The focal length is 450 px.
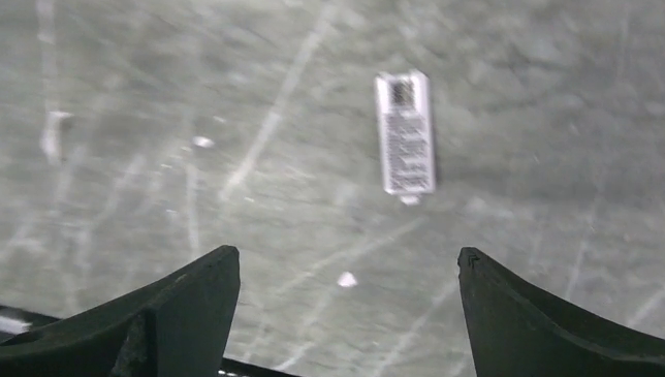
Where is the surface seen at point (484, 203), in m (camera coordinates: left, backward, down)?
(-0.077, -0.220, 0.008)

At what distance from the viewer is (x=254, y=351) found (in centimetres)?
27.4

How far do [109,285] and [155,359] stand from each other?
0.21 m

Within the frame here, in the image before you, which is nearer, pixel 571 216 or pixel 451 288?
pixel 571 216

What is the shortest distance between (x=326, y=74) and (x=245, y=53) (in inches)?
1.61

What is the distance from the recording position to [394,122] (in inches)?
8.52

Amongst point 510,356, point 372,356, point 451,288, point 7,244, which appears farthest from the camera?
point 7,244

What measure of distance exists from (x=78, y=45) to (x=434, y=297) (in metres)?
0.23

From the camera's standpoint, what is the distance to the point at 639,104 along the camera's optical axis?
193 mm

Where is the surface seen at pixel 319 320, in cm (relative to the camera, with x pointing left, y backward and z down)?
(0.7, -25.9, 7.6)

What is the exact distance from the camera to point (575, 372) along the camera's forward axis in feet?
0.20

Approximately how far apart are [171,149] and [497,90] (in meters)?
0.17

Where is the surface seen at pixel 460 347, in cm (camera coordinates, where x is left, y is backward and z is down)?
(-7.3, -24.8, 9.0)

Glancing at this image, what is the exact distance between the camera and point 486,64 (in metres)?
0.20

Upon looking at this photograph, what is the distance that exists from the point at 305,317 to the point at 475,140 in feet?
0.45

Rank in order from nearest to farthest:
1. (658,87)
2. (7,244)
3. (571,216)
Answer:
(658,87)
(571,216)
(7,244)

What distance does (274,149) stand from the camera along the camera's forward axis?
0.23m

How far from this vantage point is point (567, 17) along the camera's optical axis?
0.19m

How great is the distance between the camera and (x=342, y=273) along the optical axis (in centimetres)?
24.7

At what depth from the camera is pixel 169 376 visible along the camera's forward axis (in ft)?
0.32

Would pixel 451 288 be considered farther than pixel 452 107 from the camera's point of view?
Yes

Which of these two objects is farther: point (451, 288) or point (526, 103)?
point (451, 288)

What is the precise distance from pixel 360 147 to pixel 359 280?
0.245 feet
